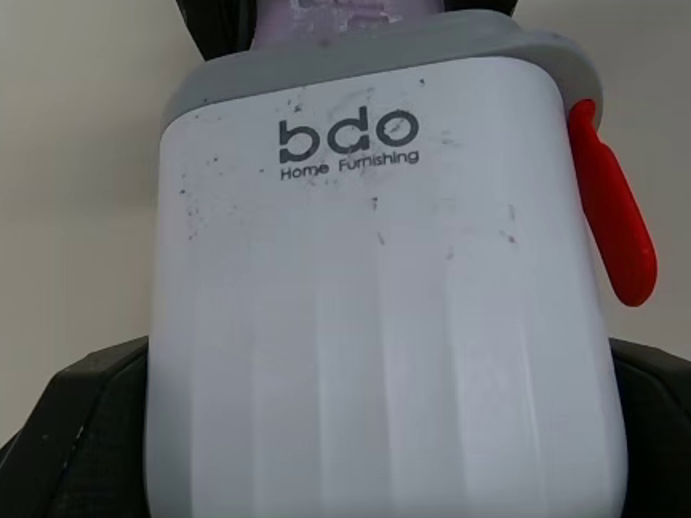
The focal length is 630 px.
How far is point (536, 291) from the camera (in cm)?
7.3
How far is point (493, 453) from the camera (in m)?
0.066
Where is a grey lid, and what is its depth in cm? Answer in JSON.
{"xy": [453, 35], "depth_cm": 8.6}
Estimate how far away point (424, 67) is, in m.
0.084
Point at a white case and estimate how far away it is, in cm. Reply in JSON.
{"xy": [386, 443], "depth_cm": 6.7}
